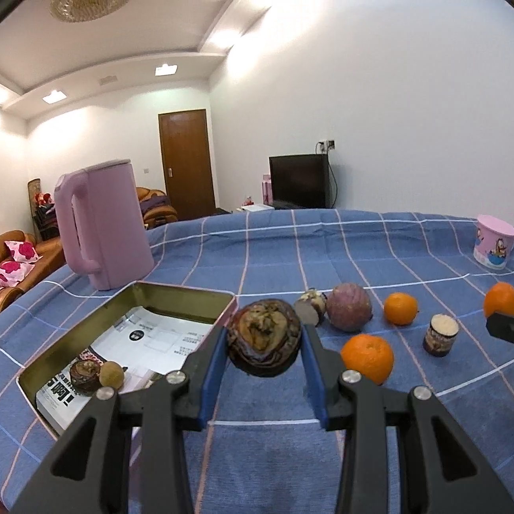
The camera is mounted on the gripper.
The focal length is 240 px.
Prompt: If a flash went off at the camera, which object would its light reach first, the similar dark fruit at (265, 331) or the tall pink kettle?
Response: The similar dark fruit

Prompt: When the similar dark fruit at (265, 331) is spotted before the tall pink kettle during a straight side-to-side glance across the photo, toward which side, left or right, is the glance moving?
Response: Left

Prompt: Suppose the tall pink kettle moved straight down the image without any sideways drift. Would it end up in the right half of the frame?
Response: No

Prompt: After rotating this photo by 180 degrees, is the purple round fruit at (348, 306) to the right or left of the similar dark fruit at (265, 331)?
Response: Left

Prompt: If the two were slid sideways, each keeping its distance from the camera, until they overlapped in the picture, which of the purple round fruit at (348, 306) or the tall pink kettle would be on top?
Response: The purple round fruit

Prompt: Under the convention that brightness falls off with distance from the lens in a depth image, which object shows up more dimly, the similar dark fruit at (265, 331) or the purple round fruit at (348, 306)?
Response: The purple round fruit

